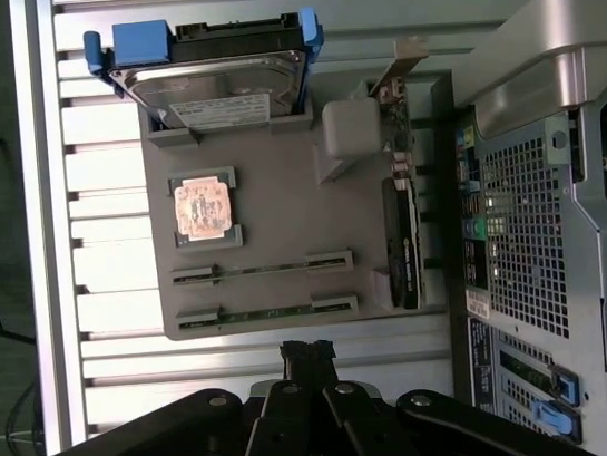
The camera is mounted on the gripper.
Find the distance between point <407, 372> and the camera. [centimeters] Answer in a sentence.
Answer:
Point <407, 372> appears at a camera distance of 38.0 cm.
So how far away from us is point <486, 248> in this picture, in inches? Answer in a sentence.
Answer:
Along the camera's viewing axis, point <486, 248> is 12.8 in out.
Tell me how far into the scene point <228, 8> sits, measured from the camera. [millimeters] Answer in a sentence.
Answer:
In this image, the depth of point <228, 8> is roughly 370 mm.
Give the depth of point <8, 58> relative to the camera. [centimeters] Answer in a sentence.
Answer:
The range from the camera to point <8, 58> is 115.6 cm.
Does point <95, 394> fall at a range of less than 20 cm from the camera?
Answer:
no
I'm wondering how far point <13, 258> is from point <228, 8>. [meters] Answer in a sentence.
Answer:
The distance separating point <228, 8> and point <13, 258> is roughly 1.104 m.
